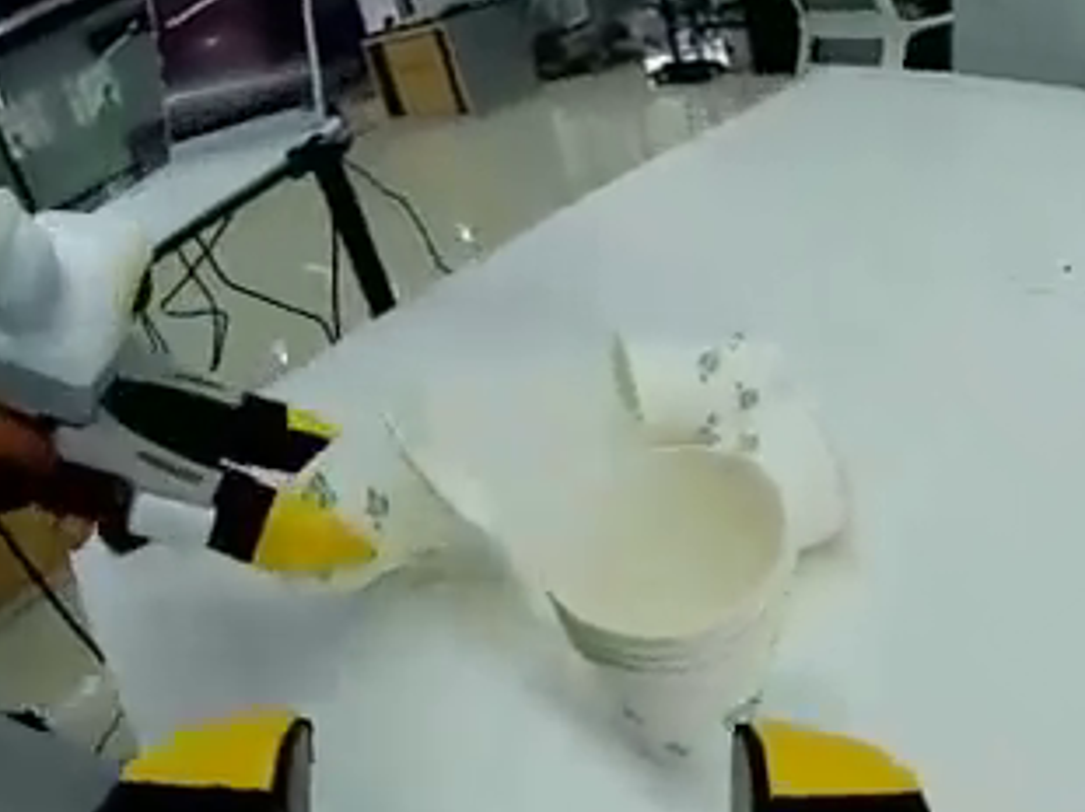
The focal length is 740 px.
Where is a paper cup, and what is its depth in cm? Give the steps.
Pixel: (687, 390)
Edges: (617, 390), (775, 390)
Size in the image = 775 − 617 = 158 px
Physical size ≈ 7.7 cm
Distance from the camera = focal length × physical size / size in the image = 740 × 7.7 / 158 = 36.1 cm
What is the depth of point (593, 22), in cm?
458.4
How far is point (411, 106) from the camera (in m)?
4.861
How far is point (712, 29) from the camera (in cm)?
408.5
